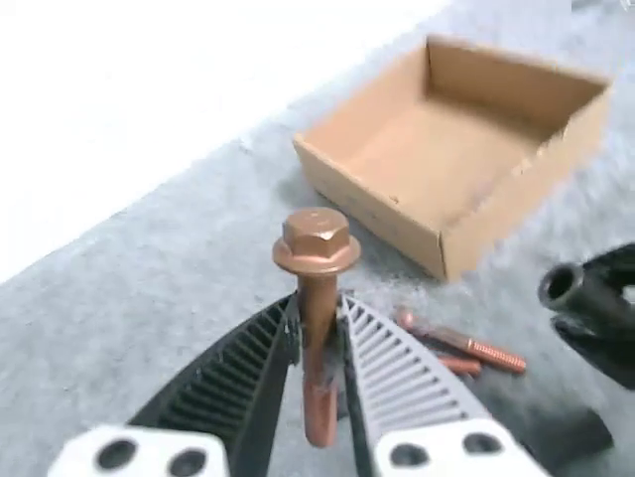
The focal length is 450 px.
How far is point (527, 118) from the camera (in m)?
0.349
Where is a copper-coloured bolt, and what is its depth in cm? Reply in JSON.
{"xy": [316, 247], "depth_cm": 10.4}
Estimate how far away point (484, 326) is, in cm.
25.7
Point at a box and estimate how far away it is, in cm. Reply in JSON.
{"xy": [446, 149], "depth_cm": 36.4}
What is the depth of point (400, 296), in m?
0.287
